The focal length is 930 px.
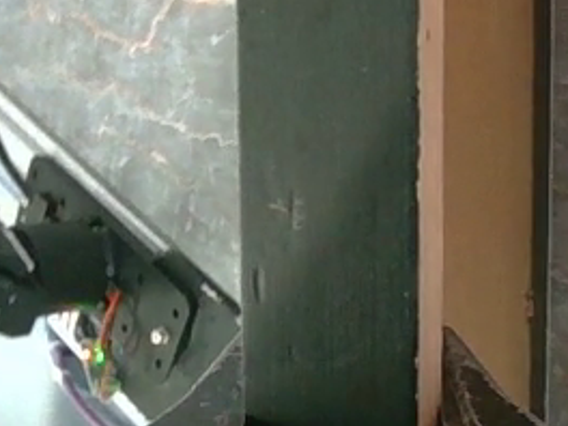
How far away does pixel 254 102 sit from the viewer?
0.10 meters

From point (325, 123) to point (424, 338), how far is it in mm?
25

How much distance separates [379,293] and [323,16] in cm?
2.9

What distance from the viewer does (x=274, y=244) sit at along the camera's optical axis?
0.329ft

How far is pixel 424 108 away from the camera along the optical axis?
0.10 metres

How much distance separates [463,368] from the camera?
11.5 cm

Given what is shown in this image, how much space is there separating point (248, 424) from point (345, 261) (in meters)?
0.02

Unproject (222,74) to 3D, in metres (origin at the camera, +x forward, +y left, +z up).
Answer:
(0.565, 0.035, 0.083)

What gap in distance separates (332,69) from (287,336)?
2.9cm

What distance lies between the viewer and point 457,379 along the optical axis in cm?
11.2

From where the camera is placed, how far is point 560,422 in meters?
0.42

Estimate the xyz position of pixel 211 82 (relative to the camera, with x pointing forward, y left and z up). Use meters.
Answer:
(0.572, 0.042, 0.079)

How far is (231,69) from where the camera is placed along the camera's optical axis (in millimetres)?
559

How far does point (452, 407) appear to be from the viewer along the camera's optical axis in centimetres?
10.4

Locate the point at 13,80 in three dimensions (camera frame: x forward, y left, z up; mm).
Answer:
(732, 204, 101)

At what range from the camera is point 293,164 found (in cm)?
9.9
